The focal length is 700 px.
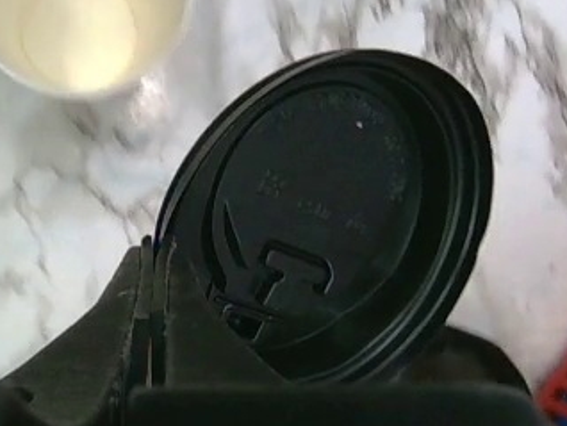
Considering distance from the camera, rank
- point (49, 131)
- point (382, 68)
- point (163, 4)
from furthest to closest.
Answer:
point (49, 131), point (163, 4), point (382, 68)

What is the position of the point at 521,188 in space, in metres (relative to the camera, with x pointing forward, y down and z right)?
(0.433, -0.015, 0.138)

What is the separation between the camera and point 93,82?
35.9 cm

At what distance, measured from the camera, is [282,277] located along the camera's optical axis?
17.0 centimetres

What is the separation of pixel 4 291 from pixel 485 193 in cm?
26.9

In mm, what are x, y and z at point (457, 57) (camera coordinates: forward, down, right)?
(417, -90, 99)

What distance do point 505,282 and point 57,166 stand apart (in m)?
0.267

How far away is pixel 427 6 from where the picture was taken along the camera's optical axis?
410 mm

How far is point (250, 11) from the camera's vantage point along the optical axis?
38.1 centimetres

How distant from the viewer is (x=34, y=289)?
0.358 meters

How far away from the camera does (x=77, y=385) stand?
7.7cm

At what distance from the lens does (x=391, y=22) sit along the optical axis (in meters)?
0.404

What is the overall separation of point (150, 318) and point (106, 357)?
0.055 ft

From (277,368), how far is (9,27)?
0.230 m

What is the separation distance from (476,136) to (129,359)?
10.6 centimetres

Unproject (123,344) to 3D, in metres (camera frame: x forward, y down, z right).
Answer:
(0.091, 0.017, -0.021)

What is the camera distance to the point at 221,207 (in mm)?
156

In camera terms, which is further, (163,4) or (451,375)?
(451,375)

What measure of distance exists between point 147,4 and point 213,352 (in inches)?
10.67

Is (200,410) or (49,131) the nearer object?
(200,410)

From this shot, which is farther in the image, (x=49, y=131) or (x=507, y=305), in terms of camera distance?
(x=507, y=305)

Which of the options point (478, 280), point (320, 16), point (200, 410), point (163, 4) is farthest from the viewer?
point (478, 280)

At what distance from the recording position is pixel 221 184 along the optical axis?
6.06 inches
